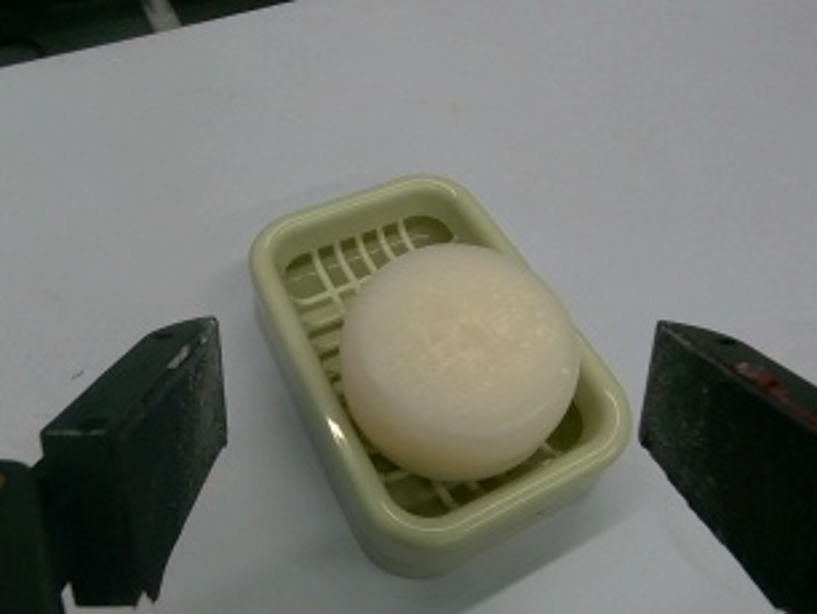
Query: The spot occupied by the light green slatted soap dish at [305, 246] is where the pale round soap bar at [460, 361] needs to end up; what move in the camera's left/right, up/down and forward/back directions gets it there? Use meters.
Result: left: 0.046, up: 0.036 and forward: 0.054
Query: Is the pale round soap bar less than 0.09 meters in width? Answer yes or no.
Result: yes
